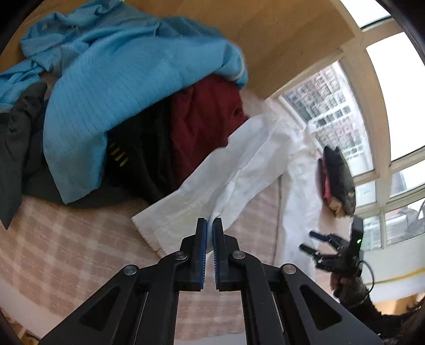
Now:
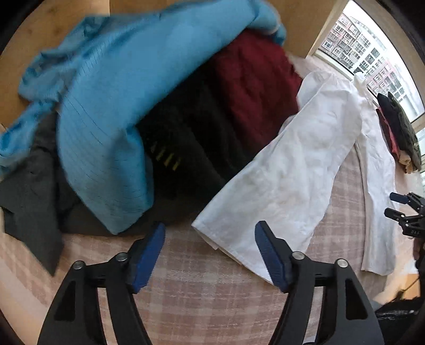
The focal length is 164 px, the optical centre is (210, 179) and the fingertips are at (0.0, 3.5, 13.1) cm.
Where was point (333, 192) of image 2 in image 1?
[246, 216]
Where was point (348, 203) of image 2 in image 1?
[260, 228]
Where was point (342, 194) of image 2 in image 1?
[254, 220]
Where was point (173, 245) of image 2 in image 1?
[106, 223]
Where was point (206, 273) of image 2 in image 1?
[127, 252]
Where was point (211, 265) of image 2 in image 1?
[132, 246]
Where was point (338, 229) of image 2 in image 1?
[245, 246]
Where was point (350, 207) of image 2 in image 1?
[261, 232]
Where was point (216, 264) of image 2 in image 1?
[136, 246]
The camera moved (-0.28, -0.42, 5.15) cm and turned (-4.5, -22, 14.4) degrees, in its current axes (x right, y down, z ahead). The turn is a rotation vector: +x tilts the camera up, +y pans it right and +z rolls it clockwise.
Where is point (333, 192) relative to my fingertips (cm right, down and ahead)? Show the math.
Same point in image 1: (246, 216)
Lens distortion: too large to triangulate
Estimated depth ≈ 18.5 cm
Right of the camera ≈ 17.5 cm
Down from the camera ≈ 1.8 cm
From the fingertips = (right, down, depth) - fingertips = (17.5, 1.8, 18.5) - (0.0, 3.5, 13.1) = (17.5, -1.7, 5.4) cm
Between the fingers? no
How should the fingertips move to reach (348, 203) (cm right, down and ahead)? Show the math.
Same point in image 1: (260, 228)
Lens distortion: too large to triangulate
Estimated depth ≈ 18.4 cm
Right of the camera ≈ 21.3 cm
Down from the camera ≈ 3.7 cm
From the fingertips = (right, down, depth) - fingertips = (21.3, 3.7, 18.4) - (0.0, 3.5, 13.1) = (21.3, 0.2, 5.3) cm
Between the fingers? no
